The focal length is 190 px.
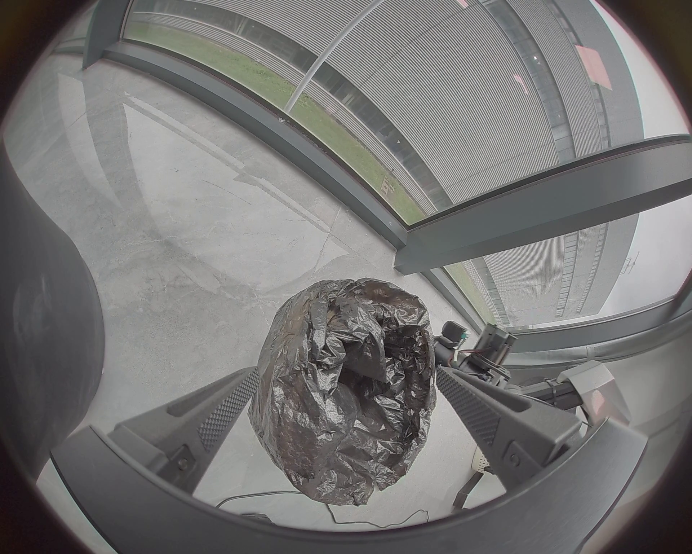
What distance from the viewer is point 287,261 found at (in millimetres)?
396

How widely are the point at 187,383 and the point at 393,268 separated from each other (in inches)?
24.53

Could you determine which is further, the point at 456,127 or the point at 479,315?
the point at 479,315

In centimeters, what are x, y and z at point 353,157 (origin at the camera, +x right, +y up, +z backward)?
(1.9, 33.5, -46.2)

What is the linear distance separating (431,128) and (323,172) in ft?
0.931

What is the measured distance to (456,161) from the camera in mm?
388

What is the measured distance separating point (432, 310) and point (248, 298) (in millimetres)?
696

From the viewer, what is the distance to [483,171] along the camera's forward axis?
380mm

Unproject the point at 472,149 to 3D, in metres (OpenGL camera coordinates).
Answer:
(0.308, 0.313, -0.345)

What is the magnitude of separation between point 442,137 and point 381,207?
270 millimetres

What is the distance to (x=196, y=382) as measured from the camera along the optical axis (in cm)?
24.4

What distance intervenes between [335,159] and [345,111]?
13.5 centimetres

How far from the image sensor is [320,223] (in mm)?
466

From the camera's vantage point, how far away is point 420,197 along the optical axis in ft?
1.729

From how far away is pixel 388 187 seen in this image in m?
0.524

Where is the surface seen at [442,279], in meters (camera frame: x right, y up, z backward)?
(0.411, -0.006, -0.748)

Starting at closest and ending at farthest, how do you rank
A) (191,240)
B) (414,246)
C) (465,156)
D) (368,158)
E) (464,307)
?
1. (191,240)
2. (465,156)
3. (368,158)
4. (414,246)
5. (464,307)

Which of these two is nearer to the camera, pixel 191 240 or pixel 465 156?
pixel 191 240

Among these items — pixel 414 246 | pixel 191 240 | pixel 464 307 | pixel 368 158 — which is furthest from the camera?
pixel 464 307

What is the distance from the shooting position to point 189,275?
10.57 inches

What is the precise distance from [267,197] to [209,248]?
0.170 meters

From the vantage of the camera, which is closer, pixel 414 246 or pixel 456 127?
pixel 456 127

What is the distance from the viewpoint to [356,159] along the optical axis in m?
0.468
